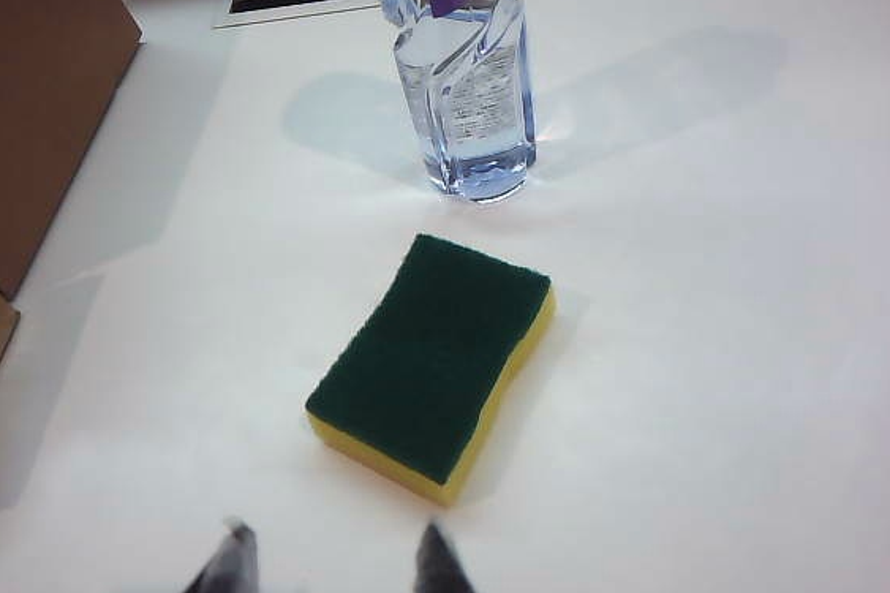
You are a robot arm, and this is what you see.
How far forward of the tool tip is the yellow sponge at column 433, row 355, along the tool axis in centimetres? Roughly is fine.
18
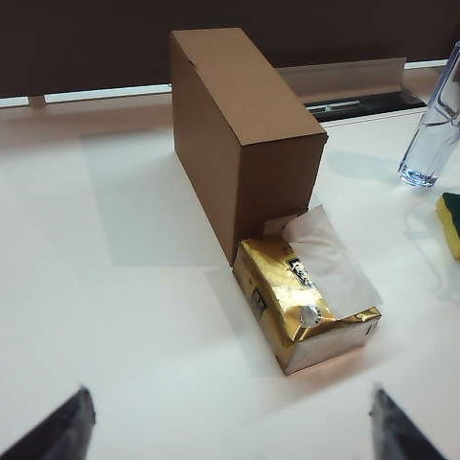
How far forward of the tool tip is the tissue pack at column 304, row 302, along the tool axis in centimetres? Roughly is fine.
26
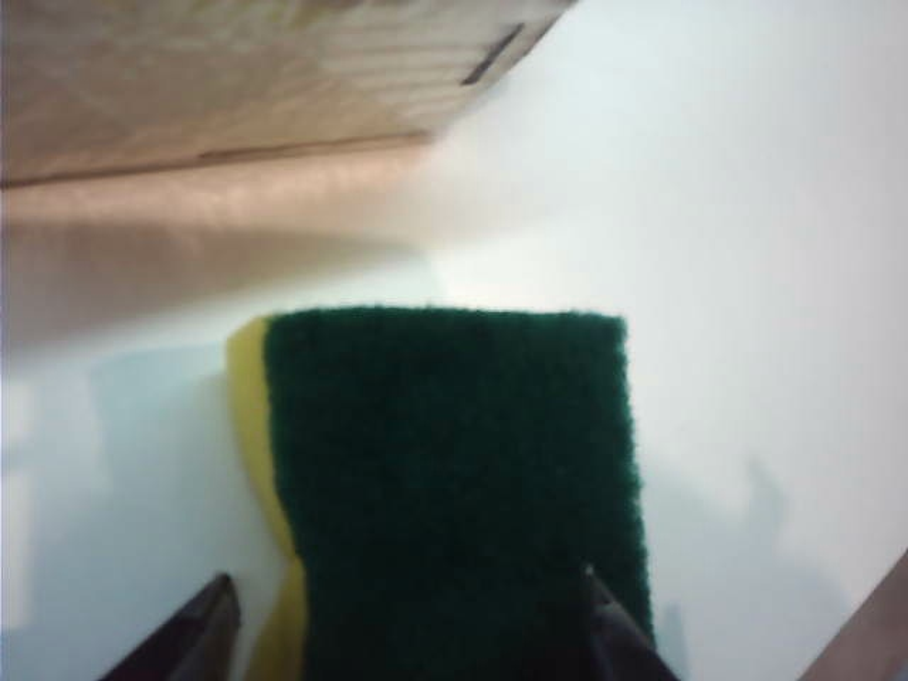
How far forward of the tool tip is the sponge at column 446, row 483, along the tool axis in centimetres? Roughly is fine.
1
